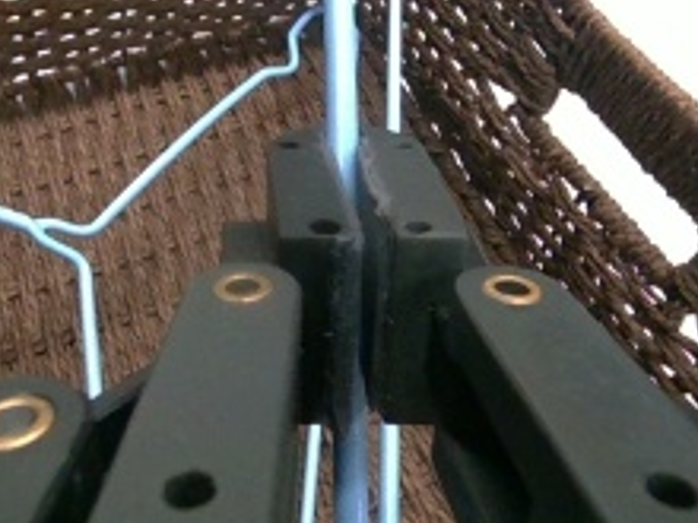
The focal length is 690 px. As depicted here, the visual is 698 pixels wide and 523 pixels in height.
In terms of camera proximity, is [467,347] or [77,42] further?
[77,42]

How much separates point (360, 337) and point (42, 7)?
0.268 meters

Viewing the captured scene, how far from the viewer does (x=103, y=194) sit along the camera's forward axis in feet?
0.956

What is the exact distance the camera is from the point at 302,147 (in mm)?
114

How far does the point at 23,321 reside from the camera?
0.253m

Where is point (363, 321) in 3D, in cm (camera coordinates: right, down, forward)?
(0.2, 0.8, 9.4)

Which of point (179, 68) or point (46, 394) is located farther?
point (179, 68)

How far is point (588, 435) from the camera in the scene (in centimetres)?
6.1

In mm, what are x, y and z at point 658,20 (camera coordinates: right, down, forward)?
(193, -152, 445)

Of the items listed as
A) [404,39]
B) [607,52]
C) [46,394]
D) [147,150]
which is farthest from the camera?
[404,39]

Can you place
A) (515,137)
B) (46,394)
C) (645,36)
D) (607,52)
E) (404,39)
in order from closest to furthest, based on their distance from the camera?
(46,394) < (607,52) < (515,137) < (404,39) < (645,36)

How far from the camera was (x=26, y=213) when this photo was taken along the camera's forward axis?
0.279 metres

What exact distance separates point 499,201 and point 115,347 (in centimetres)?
17.4

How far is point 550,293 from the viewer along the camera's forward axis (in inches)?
3.24

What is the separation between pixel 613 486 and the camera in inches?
2.21

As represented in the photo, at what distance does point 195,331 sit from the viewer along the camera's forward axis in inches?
2.83

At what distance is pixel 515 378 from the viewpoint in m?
0.068

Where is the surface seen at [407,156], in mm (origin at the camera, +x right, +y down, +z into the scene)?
(9, -16, 107)

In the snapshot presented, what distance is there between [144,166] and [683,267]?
0.218 m

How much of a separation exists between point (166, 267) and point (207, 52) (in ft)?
0.437

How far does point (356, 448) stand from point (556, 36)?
0.209m

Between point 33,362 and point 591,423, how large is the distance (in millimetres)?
230

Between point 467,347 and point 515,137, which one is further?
point 515,137
